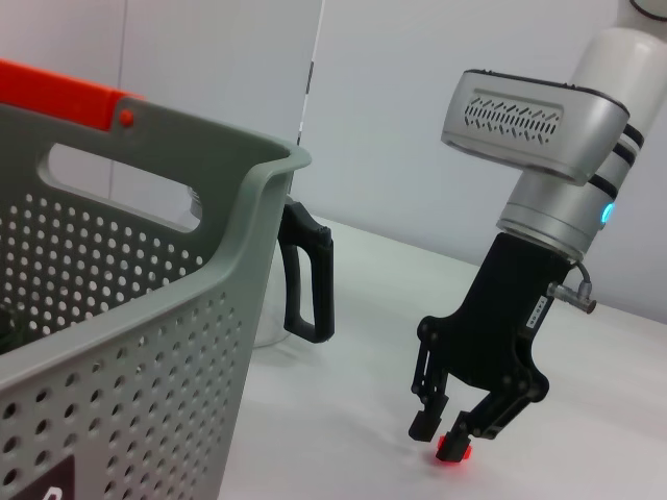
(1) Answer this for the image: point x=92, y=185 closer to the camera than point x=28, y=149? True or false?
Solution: false
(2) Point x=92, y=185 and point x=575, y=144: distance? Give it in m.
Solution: about 0.389 m
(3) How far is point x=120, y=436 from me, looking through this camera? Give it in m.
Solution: about 0.213 m
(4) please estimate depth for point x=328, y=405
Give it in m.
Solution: about 0.458 m
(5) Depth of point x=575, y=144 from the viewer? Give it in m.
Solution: about 0.328 m
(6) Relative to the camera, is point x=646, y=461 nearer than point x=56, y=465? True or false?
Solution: false
